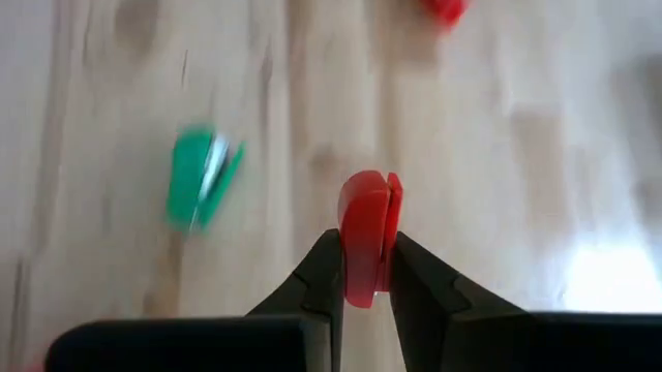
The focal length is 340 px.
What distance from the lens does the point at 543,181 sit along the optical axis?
19.5cm

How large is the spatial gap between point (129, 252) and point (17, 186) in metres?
0.045

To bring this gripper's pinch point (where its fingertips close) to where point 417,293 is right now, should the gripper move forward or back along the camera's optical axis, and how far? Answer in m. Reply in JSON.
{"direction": "back", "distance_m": 0.037}

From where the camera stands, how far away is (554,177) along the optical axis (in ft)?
0.649

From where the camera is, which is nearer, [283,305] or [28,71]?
[283,305]

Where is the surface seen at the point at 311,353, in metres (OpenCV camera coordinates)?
(-0.003, 0.021, 0.041)

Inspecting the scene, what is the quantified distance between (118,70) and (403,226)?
14.3 centimetres

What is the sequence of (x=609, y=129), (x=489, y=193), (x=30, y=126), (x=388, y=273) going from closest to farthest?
(x=388, y=273) < (x=30, y=126) < (x=489, y=193) < (x=609, y=129)

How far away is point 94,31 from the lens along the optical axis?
0.139 m

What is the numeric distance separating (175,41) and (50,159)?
6.9 cm

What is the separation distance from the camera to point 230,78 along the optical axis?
5.99 inches

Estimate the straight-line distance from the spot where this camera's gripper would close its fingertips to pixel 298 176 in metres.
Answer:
0.056

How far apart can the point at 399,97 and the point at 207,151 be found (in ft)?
0.336

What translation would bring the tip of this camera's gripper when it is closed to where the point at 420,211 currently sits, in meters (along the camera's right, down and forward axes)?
(0.031, -0.006, 0.057)

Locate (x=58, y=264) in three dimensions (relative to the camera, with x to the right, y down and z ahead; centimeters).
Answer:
(-10.0, 2.8, 11.9)

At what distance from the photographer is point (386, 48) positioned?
0.596 feet

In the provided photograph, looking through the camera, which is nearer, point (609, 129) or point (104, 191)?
point (104, 191)

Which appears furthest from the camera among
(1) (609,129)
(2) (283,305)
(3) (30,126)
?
(1) (609,129)

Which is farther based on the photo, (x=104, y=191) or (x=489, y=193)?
(x=489, y=193)

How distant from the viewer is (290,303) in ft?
0.204

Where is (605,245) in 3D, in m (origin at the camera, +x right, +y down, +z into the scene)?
(0.160, 0.035, 0.198)

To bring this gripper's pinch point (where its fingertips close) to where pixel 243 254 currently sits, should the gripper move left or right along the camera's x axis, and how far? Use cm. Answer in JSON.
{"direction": "left", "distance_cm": 4.9}

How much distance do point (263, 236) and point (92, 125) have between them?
0.264ft

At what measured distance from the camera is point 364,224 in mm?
92

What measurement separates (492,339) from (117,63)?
0.164m

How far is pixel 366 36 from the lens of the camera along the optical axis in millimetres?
179

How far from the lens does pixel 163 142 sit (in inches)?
5.43
